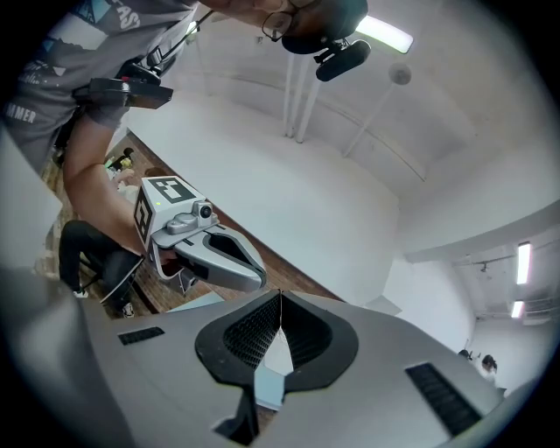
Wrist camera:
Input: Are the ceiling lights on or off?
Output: The ceiling lights are on.
Input: What's the camera depth reading for the point at [199, 145] in meters? Answer in a sentence.
Output: The camera is separated from the point at [199, 145] by 1.47 m.
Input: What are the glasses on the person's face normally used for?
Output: Helping someone see clearly
Input: Which is farther out, the point at [341, 250] or the point at [264, 153]? Answer in a sentence.
Output: From the camera's viewpoint, the farther of the point at [341, 250] and the point at [264, 153] is the point at [264, 153].
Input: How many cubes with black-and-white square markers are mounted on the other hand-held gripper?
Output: There is one marker cube on it.
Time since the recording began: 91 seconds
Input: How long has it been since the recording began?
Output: It has been 91 seconds since the recording began.
